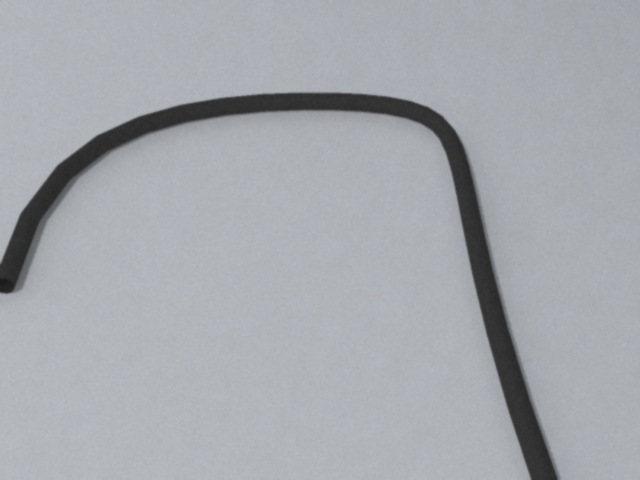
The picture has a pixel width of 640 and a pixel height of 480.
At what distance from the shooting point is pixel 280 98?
0.409 meters

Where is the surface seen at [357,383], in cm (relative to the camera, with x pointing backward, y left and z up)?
(-31.7, -1.0, -3.9)

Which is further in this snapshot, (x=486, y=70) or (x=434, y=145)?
(x=486, y=70)

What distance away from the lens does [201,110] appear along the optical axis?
1.326 feet

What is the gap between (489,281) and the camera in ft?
1.115

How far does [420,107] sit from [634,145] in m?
0.076

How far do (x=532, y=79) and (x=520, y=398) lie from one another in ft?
0.544

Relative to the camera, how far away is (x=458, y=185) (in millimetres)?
376

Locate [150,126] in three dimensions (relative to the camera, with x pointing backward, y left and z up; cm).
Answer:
(-39.8, 5.8, 3.9)

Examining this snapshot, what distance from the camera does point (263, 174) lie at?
38.6 centimetres

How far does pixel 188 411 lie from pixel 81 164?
11.0cm

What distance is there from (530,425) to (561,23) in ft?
0.717

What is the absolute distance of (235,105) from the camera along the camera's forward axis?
40.7 centimetres

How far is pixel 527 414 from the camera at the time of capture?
11.88 inches

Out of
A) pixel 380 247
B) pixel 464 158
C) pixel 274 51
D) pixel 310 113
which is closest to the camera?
pixel 380 247

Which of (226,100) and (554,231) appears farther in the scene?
(226,100)

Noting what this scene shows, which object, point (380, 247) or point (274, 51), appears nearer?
point (380, 247)

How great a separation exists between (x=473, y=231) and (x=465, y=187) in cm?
2.2

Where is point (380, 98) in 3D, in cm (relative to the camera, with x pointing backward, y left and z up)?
(-41.0, -2.1, 5.0)

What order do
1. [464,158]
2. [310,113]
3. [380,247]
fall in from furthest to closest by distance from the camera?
[310,113]
[464,158]
[380,247]

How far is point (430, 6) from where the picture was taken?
0.473 meters

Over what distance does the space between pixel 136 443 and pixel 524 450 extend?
0.100m

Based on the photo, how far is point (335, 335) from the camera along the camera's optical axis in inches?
13.00
